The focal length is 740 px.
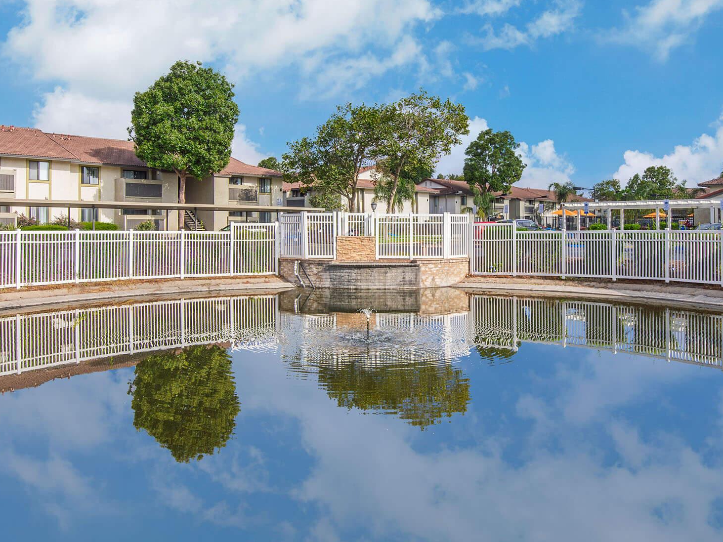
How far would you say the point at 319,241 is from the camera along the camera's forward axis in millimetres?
23456

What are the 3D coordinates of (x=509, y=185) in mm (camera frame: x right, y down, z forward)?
(15718, -9113, 78192)

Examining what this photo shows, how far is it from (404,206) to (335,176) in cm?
2289

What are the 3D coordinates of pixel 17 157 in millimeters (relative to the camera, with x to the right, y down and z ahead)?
(-17872, -5914, 39016)

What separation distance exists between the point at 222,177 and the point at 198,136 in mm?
4939

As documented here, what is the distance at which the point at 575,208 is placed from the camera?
141 feet

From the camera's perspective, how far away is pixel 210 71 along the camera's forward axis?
44313 millimetres

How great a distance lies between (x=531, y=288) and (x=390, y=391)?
13.5 metres

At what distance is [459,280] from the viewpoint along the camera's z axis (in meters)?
23.6

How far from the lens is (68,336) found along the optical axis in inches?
518

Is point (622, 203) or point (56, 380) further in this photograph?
point (622, 203)

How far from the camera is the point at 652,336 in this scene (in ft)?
42.2

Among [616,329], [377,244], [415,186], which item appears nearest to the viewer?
[616,329]

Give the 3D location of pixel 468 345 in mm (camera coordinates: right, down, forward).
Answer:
(1744, 1211, 12023)

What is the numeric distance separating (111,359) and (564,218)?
2183 centimetres

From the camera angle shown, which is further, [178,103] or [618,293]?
[178,103]

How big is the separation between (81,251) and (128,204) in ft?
38.8

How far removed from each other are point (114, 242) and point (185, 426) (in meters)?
15.1

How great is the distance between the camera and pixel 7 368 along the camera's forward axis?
10.3 m

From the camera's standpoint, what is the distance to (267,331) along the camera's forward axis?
45.5ft

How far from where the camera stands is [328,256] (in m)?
23.4

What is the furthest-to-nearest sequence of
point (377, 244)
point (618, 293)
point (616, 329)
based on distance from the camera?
point (377, 244) → point (618, 293) → point (616, 329)

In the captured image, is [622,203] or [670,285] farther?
[622,203]
